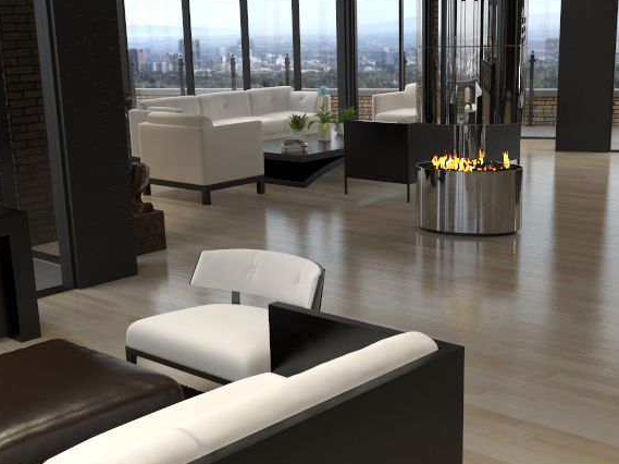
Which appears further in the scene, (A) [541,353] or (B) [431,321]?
(B) [431,321]

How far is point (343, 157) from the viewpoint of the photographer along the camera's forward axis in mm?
10571

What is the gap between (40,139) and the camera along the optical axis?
6.28m

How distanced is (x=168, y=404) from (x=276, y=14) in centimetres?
1032

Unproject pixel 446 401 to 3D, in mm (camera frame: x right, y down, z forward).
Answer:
(418, 516, 2900)

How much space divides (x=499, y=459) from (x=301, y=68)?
10446 millimetres

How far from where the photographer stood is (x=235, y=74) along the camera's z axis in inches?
504

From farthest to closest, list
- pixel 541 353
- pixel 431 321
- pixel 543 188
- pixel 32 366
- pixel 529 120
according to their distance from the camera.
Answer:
pixel 529 120 → pixel 543 188 → pixel 431 321 → pixel 541 353 → pixel 32 366

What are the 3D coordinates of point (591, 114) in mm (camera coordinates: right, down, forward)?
(3523, -1456, 12077)

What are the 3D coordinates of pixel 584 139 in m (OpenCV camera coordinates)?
(3.47, -1.15, 12.17)

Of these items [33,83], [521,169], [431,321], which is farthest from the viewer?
[521,169]

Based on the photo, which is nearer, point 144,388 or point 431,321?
point 144,388

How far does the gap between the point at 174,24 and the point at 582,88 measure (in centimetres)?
511

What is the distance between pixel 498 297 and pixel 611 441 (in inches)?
84.2

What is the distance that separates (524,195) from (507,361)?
474 centimetres

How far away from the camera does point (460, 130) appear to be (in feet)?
25.4

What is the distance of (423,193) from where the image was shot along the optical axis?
311 inches

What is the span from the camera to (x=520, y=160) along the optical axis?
11.7 metres

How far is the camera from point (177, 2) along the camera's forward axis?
12.0 metres

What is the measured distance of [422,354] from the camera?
2859 millimetres

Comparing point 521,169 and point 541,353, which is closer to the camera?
point 541,353

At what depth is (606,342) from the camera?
5153mm

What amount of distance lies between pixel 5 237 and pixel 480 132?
3.96 meters
